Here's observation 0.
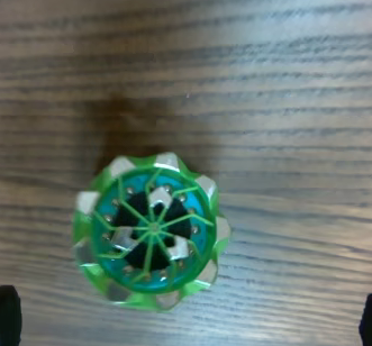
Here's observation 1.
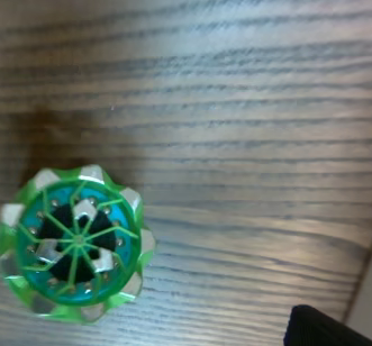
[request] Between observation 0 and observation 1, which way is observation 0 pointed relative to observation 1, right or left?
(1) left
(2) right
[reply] 1
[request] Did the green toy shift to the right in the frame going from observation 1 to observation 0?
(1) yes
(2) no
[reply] 1
